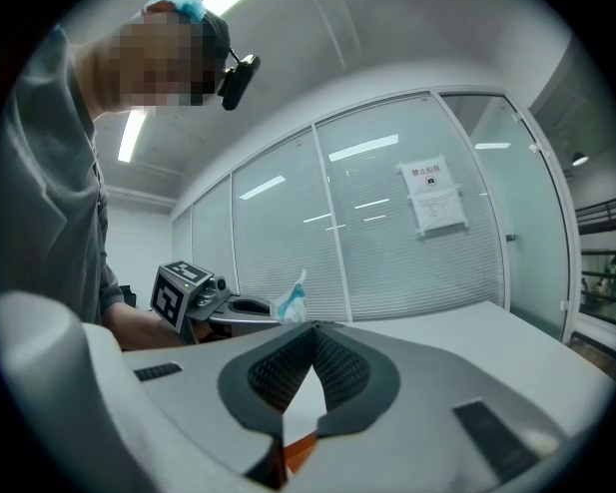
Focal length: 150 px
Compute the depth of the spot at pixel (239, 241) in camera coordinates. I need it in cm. 144.4 centimetres.
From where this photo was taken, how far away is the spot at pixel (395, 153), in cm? 83.9 centimetres.
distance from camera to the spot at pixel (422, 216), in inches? 30.1 inches.
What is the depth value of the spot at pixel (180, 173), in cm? 216.7 centimetres.
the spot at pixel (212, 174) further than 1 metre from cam Yes.
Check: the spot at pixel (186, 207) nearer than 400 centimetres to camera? Yes.
